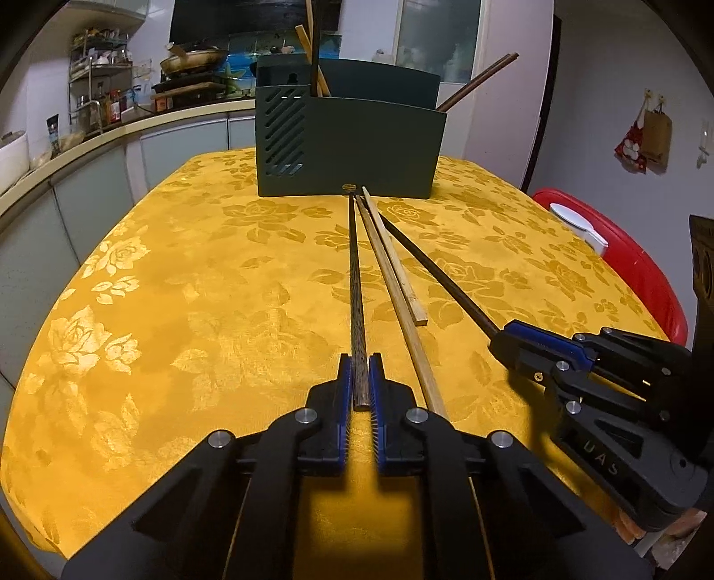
the white lid located at x=573, y=217 → the dark green utensil holder located at x=352, y=147 length ... 0.594 m
more remote of the spot at x=582, y=281 and the white lid located at x=573, y=217 ... the white lid located at x=573, y=217
the dark wooden chopstick located at x=357, y=285 distance from lens ... 0.182 m
the dark green utensil holder located at x=352, y=147 camera distance ... 0.265 m
the dark wooden chopstick located at x=357, y=285 → the spot at x=582, y=281 length ... 0.253 m
